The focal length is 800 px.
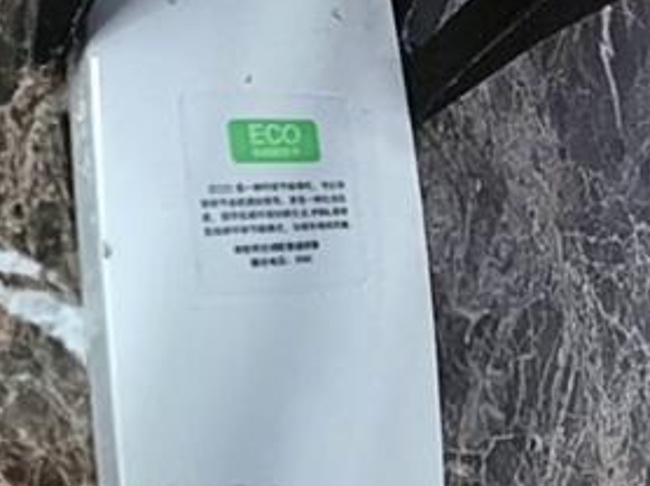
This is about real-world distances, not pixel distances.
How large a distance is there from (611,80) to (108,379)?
5.72 inches

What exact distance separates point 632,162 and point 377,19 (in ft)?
0.291

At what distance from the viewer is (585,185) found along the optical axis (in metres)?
0.178

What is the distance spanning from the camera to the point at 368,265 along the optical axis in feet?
0.407

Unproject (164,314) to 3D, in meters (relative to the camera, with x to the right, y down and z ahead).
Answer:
(-0.022, 0.010, 0.107)

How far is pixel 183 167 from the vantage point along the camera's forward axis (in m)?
0.111

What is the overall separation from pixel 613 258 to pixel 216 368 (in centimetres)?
10.9

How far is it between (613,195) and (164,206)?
117 millimetres

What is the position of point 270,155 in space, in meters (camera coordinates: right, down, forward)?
(-0.008, -0.013, 0.118)

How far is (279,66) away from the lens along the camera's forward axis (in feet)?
0.399

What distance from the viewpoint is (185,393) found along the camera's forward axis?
0.107 meters

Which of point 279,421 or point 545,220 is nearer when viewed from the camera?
point 279,421

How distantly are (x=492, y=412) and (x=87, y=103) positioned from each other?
0.319ft

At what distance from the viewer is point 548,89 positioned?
0.177 metres

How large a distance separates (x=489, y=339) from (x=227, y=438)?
6.8 cm

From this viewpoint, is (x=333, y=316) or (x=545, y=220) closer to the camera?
(x=333, y=316)

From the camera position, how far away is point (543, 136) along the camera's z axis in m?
0.173

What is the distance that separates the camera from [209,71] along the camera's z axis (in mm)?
116

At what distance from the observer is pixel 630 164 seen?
18.8cm

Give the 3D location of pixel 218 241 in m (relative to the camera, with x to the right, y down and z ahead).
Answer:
(-0.015, 0.000, 0.112)
